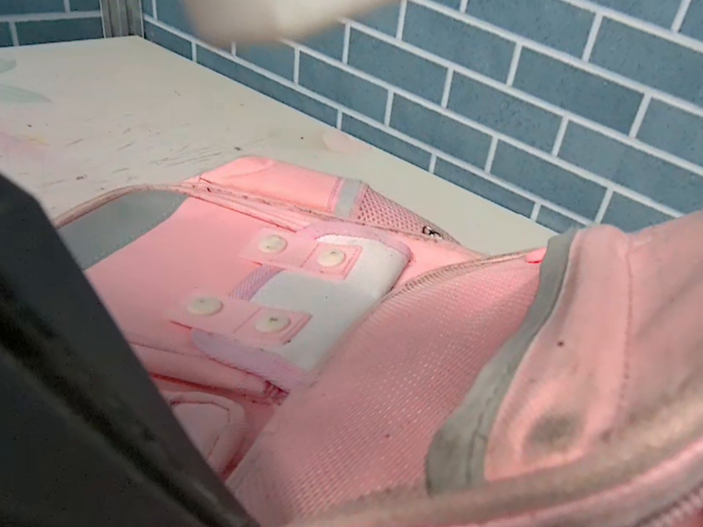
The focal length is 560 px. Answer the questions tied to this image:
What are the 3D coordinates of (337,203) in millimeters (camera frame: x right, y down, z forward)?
(-4, -25, 276)

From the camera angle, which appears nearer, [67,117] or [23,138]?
[23,138]

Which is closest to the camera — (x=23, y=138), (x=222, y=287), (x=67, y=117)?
(x=222, y=287)

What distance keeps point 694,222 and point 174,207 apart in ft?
0.691

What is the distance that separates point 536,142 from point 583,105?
0.180ft

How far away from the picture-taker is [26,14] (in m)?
0.740

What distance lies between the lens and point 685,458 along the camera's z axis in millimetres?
64

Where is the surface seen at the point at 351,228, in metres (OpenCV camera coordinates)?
(0.003, -0.013, 0.260)

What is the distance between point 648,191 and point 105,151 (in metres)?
0.471

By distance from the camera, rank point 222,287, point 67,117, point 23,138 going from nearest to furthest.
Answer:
point 222,287
point 23,138
point 67,117

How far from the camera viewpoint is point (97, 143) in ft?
1.749

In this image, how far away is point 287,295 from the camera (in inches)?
8.59

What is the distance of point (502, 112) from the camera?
1.839 feet

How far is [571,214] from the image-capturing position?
54.8 centimetres

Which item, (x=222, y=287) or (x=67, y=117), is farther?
(x=67, y=117)

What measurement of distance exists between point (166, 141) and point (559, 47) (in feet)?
1.176

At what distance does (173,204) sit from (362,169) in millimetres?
321

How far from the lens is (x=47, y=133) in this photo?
1.751 feet

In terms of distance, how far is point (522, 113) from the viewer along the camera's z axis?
549 millimetres

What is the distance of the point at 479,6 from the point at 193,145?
0.286m

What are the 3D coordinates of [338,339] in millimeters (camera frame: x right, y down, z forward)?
(-3, 24, 187)

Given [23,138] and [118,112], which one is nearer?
[23,138]

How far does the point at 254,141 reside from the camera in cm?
58.8
